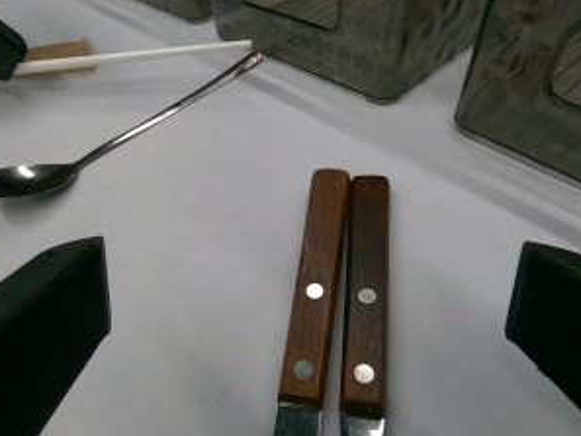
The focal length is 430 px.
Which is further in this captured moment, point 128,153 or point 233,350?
point 128,153

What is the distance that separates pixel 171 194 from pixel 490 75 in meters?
0.148

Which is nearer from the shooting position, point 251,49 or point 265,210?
point 265,210

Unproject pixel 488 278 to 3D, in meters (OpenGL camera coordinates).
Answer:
(0.069, -0.021, -0.154)

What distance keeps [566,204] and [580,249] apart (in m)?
0.023

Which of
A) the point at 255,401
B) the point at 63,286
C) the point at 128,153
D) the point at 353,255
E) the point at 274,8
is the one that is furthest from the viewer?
the point at 274,8

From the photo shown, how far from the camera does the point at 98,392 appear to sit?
0.134 meters

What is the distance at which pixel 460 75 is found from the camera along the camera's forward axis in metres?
0.243

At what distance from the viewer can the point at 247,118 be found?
0.230m

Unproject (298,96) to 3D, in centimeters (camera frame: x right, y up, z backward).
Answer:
(0.4, 6.8, -24.1)

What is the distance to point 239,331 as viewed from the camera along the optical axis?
14.6 centimetres

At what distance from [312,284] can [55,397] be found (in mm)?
88

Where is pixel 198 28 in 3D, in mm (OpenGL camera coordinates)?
(-69, 141, -312)

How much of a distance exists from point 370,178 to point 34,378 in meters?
0.139

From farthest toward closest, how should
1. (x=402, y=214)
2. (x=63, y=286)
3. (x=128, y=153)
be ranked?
(x=128, y=153), (x=402, y=214), (x=63, y=286)

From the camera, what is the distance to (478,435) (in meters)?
0.121

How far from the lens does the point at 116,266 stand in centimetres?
16.8

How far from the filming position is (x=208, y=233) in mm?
177

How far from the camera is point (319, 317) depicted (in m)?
0.137

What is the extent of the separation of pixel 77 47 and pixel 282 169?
0.181 m

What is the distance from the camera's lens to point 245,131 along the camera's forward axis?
0.729 feet

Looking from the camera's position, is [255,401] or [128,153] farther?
[128,153]

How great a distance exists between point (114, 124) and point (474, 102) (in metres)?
0.188
